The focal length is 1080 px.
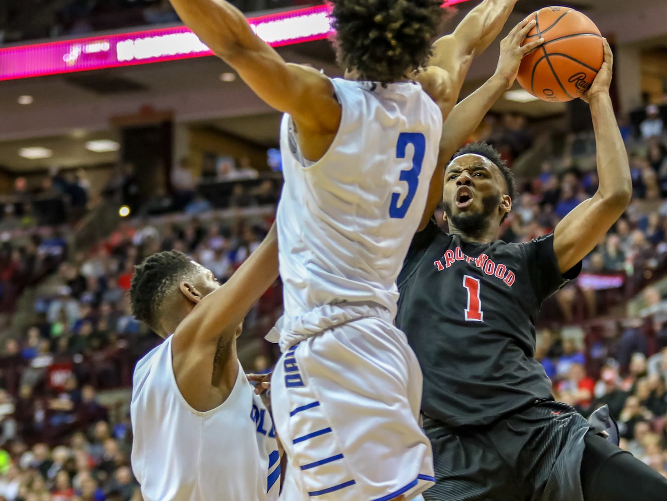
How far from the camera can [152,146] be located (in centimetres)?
2449

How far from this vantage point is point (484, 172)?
436 cm

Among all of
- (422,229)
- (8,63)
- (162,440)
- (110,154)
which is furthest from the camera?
(110,154)

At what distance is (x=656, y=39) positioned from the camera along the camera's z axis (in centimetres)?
2057

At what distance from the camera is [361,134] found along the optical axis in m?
2.89

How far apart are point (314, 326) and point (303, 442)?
31 centimetres

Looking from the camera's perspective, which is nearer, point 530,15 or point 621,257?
point 530,15

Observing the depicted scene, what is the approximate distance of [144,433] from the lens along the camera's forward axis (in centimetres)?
357

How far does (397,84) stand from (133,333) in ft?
48.1

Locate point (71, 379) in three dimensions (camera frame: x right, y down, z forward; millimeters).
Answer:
(-3952, 1936, 16421)

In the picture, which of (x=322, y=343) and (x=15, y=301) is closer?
(x=322, y=343)

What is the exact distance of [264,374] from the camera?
12.7 ft

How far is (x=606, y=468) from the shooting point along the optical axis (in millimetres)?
3772

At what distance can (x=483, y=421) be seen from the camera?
3897 millimetres

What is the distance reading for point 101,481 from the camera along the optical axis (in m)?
12.7

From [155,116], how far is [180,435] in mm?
21685

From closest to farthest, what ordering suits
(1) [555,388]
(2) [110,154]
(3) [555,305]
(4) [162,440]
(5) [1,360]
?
1. (4) [162,440]
2. (1) [555,388]
3. (3) [555,305]
4. (5) [1,360]
5. (2) [110,154]

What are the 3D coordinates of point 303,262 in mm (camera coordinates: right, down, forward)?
(-81, 33, 2923)

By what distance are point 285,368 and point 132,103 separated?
22.6 metres

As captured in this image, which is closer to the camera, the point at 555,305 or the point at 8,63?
the point at 555,305

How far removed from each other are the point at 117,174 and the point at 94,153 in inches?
140

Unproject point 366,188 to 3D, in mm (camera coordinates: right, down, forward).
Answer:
(89, -167, 2917)

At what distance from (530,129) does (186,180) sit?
7.61 m
